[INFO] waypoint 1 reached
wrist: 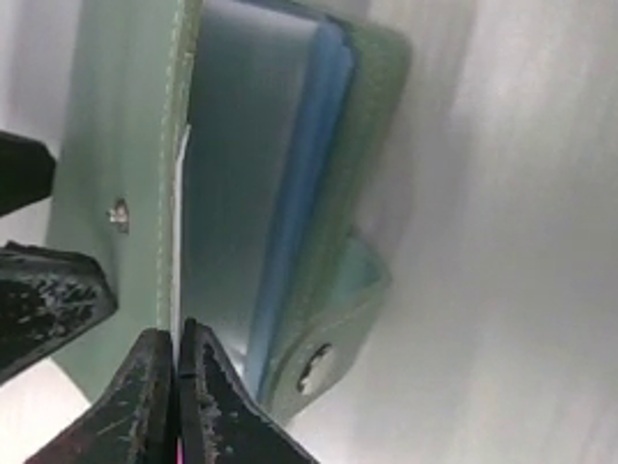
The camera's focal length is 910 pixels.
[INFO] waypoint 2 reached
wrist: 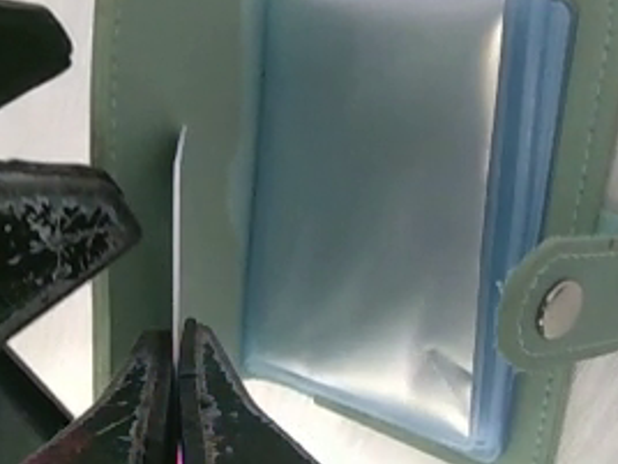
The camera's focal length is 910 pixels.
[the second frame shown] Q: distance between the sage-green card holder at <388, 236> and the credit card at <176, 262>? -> They're about 42 millimetres apart.
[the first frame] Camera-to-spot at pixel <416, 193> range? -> About 184 millimetres.
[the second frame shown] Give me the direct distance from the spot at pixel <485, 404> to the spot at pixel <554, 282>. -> Looks like 36 millimetres.
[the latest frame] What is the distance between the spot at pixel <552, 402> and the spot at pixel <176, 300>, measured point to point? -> Roughly 79 millimetres.
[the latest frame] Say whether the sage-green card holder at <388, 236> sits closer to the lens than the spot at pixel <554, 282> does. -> No
